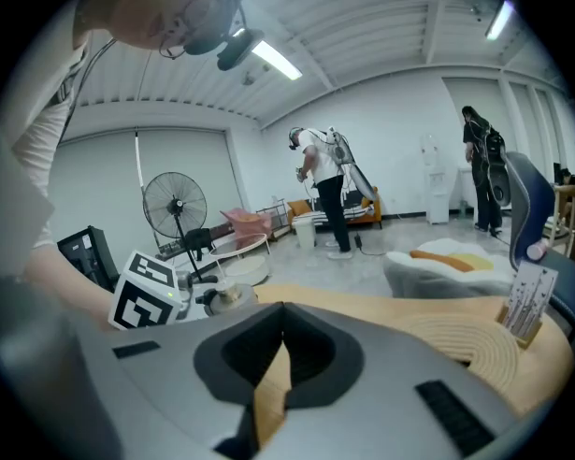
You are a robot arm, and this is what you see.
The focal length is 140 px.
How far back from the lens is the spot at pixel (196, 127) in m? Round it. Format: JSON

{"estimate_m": 2.1}

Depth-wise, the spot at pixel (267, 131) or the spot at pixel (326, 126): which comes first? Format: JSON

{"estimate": "spot at pixel (326, 126)"}

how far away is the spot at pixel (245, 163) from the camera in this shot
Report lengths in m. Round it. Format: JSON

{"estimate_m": 2.8}

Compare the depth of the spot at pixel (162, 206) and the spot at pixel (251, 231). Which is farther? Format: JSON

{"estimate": "spot at pixel (251, 231)"}

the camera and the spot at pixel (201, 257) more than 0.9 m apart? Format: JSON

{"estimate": true}

